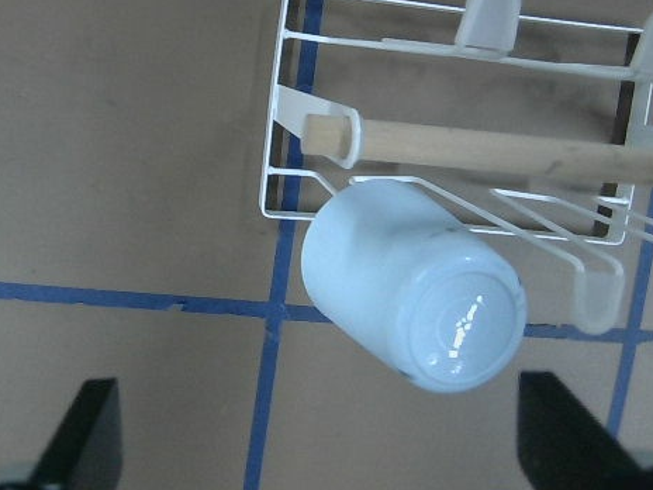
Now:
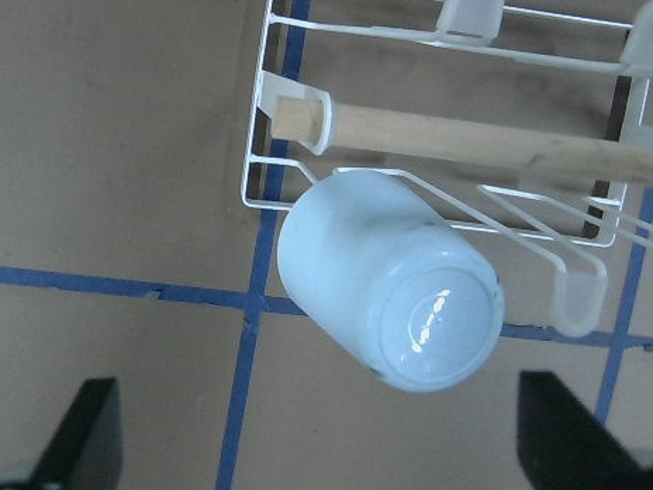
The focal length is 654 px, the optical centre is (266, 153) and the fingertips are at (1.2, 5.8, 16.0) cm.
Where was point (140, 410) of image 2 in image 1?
[165, 420]
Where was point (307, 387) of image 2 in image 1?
[329, 393]
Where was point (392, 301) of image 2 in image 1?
[420, 306]
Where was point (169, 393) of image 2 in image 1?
[194, 403]
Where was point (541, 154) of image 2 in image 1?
[559, 160]
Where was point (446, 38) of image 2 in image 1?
[463, 51]
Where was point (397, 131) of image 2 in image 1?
[421, 144]
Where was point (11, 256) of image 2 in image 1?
[37, 274]
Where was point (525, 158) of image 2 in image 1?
[545, 165]
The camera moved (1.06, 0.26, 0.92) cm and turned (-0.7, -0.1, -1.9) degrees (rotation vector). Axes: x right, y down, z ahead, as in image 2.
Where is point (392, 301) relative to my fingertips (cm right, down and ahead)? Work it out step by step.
Same point in image 1: (420, 306)
Lens distortion: small
With the camera's turn undone = (420, 306) rotated by (0.7, 0.1, 1.9) degrees = (416, 303)
Shift in x = 416 - 392 = 24 px
Pixels from centre = 416 - 266 = 150 px
Depth = (focal length * move right - pixels from centre * move ahead) / shift = (654 * 1.06 - 150 * 0.92) / 24 = (693.24 - 138) / 24 = 555.24 / 24 = 23.1 cm
Right of the camera = (x - centre x) * depth / focal length = (392 - 266) * 23.1 / 654 = 4.5 cm
Down from the camera = (y - centre y) * depth / focal length = (301 - 153) * 23.1 / 654 = 5.2 cm
From the fingertips = (right, down, depth) - fingertips = (4.5, 5.2, 23.1) - (1.2, 5.8, 16.0) = (3.3, -0.6, 7.1) cm
Between the fingers? no
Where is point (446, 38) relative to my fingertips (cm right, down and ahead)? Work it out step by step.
Same point in image 1: (463, 51)
Lens distortion: small
With the camera's turn undone = (463, 51) rotated by (0.7, 0.1, 1.9) degrees = (468, 49)
Shift in x = 468 - 446 = 22 px
Pixels from centre = 468 - 266 = 202 px
Depth = (focal length * move right - pixels from centre * move ahead) / shift = (654 * 1.06 - 202 * 0.92) / 22 = (693.24 - 185.84) / 22 = 507.4 / 22 = 23.1 cm
Right of the camera = (x - centre x) * depth / focal length = (446 - 266) * 23.1 / 654 = 6.4 cm
Down from the camera = (y - centre y) * depth / focal length = (38 - 153) * 23.1 / 654 = -4.1 cm
From the fingertips = (right, down, depth) - fingertips = (6.4, -4.1, 23.1) - (1.2, 5.8, 16.0) = (5.2, -9.9, 7.1) cm
Between the fingers? no
